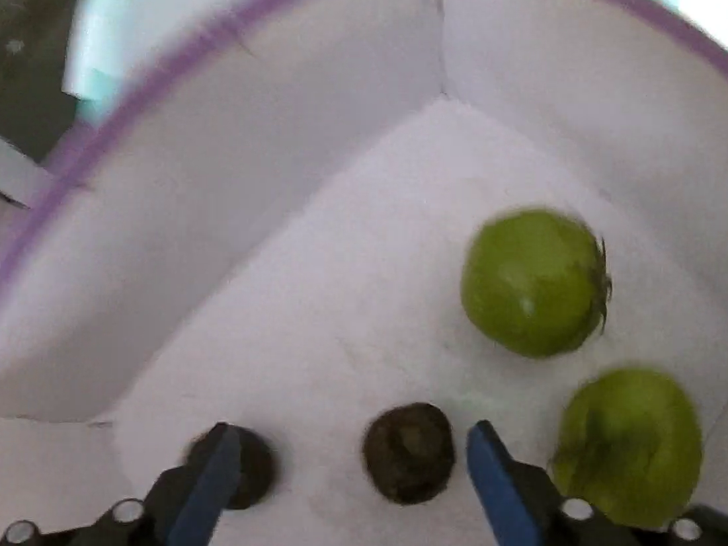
> Suppose the image is rotated 180 degrees. Which of the dark wrinkled fruit at pixel column 408, row 448 or the large green fruit at pixel column 537, row 284 would end up nearer the bottom edge?
the large green fruit
> Which direction, left or right, would the large green fruit at pixel column 537, row 284 need to go to end up on the other side of the dark wrinkled fruit at pixel column 408, row 448 as seen by the camera?
left
> Scanning the photo from top to bottom, do you reach the dark wrinkled fruit at pixel column 408, row 448 after the large green fruit at pixel column 537, row 284?
yes
> If the box drawn around the dark wrinkled fruit at pixel column 408, row 448 is expanded until it covers the large green fruit at pixel column 537, row 284 too, which vertical edge of the box stays where it was, the right or left one?
left
